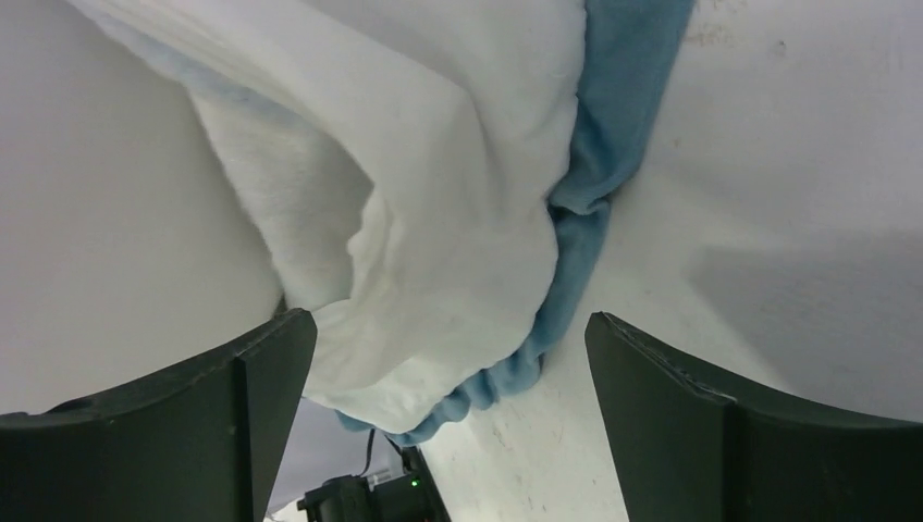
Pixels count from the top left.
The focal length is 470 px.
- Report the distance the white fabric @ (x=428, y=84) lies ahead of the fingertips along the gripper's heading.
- 50 mm
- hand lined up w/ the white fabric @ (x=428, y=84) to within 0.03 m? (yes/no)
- no
